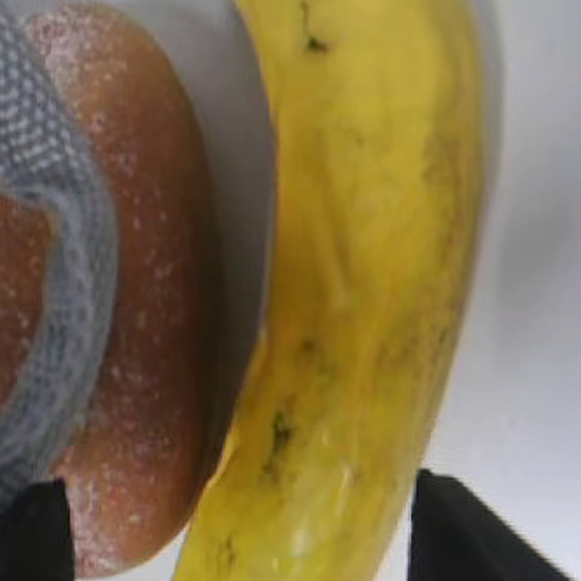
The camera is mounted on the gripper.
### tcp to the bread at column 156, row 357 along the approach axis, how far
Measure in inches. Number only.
1.7

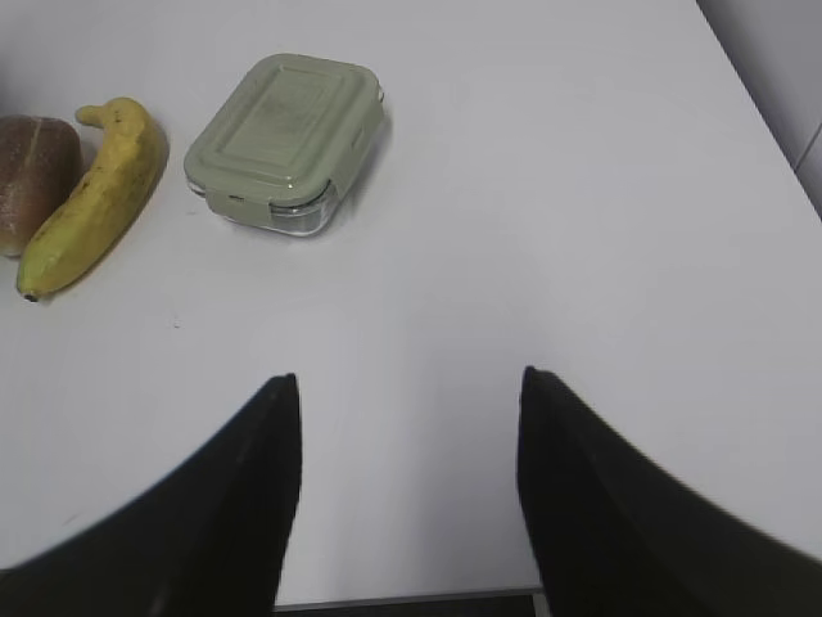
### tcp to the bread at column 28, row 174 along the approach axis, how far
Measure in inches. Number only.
12.7

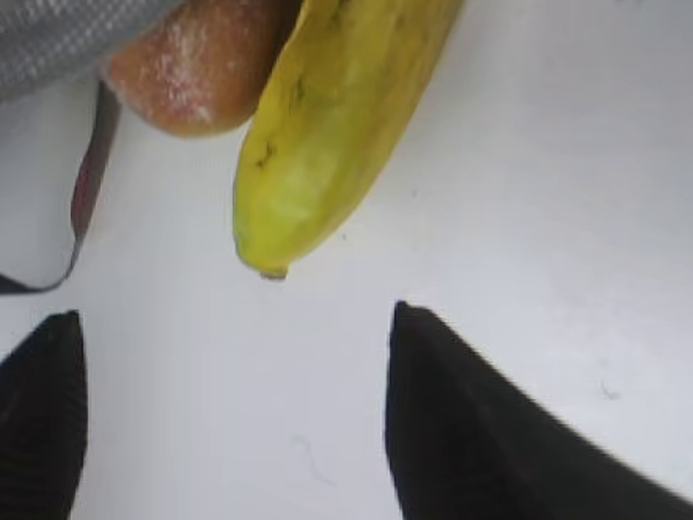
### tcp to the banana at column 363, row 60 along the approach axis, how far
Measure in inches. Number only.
3.3

